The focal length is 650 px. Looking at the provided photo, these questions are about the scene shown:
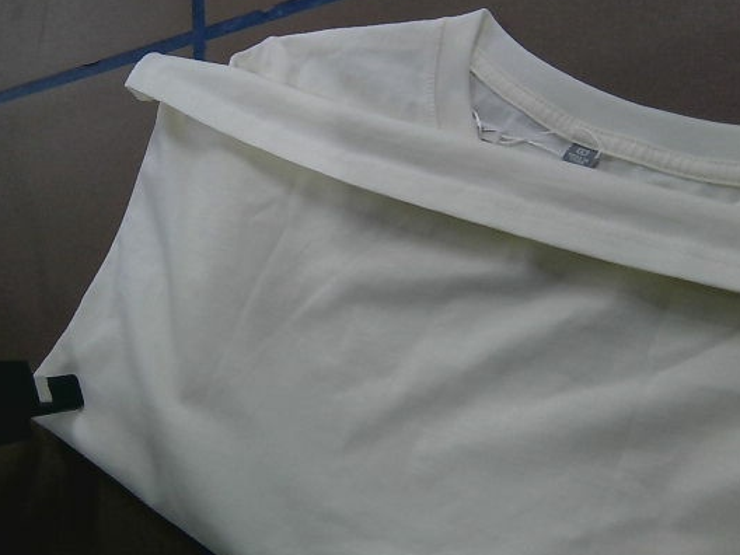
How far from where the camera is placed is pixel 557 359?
320 millimetres

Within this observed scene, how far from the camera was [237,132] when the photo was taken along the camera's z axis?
0.401 metres

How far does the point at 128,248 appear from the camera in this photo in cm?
42.6

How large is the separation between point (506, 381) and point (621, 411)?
0.177 feet

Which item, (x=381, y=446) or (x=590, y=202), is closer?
(x=590, y=202)

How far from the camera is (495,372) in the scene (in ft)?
1.082

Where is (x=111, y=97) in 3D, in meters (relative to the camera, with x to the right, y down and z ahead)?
(-0.181, -0.126, 0.446)

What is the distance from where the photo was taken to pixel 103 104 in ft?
1.475

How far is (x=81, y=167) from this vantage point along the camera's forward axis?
452 millimetres

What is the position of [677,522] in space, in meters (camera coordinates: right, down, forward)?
(0.136, 0.109, 0.293)

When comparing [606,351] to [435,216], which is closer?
[606,351]

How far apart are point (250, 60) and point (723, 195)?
277 millimetres

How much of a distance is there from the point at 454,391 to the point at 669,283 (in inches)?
4.51

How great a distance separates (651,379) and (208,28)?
0.337 meters

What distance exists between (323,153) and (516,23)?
126 mm

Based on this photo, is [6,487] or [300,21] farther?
[6,487]

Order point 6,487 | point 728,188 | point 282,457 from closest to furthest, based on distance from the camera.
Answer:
point 728,188 < point 282,457 < point 6,487

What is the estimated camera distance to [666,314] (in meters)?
0.306

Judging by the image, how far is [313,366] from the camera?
1.201 feet

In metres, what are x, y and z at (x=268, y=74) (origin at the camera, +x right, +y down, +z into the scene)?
(-0.063, -0.126, 0.398)

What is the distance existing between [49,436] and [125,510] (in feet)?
0.268

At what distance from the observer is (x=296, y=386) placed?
36.9cm

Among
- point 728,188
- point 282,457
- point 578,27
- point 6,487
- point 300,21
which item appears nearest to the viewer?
point 728,188
